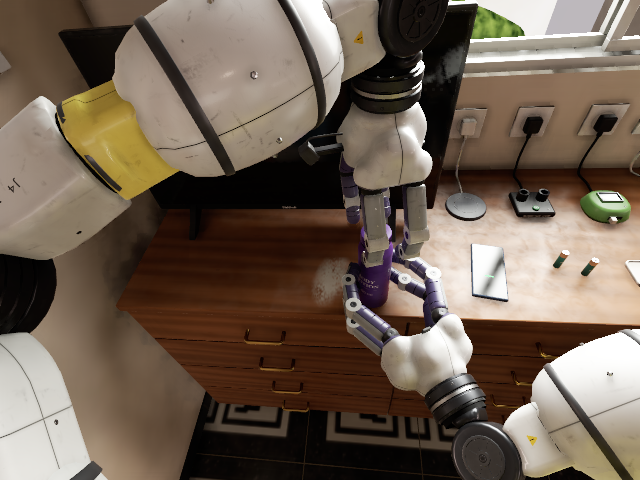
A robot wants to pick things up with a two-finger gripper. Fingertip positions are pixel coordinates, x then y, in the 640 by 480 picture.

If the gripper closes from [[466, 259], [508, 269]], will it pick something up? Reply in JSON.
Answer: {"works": true}

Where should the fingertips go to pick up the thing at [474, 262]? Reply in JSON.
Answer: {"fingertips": [[466, 267], [509, 274]]}

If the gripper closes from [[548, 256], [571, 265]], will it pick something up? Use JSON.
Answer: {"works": true}

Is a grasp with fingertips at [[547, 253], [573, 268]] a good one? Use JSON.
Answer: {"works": true}

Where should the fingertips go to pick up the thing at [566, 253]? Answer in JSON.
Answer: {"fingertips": [[550, 255], [569, 266]]}

